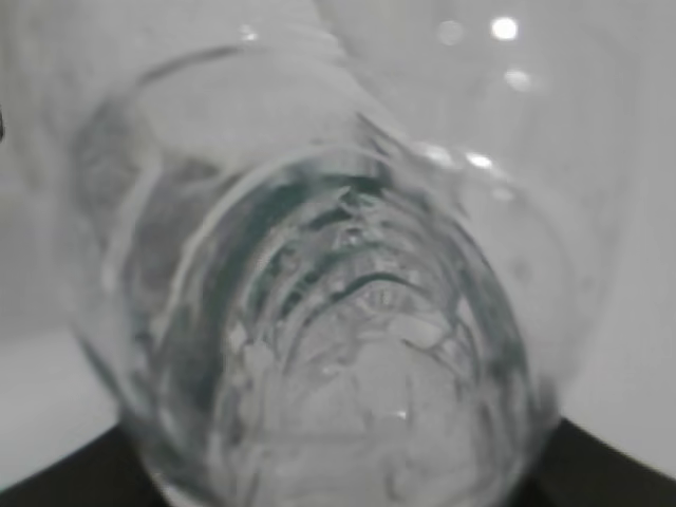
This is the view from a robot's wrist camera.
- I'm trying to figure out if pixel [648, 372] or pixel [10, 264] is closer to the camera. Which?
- pixel [10, 264]
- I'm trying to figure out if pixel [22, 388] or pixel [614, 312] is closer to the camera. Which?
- pixel [22, 388]
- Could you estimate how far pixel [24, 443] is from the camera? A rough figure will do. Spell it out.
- twenty-three centimetres
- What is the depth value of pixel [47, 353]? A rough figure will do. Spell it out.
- twenty-five centimetres
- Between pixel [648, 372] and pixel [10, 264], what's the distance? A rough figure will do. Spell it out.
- forty-two centimetres
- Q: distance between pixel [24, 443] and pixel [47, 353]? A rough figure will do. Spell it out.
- four centimetres
